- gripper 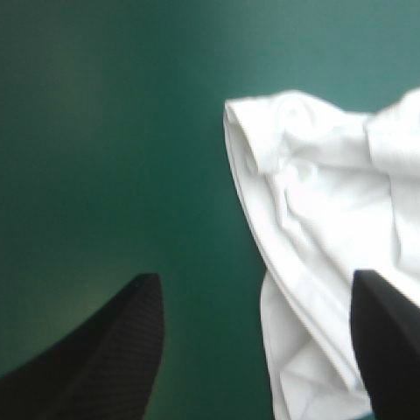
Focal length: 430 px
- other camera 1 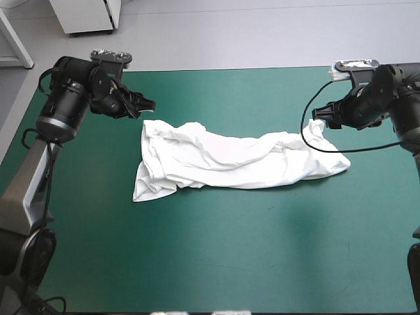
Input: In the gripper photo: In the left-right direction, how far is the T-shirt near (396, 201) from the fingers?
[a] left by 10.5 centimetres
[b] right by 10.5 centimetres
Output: [b]
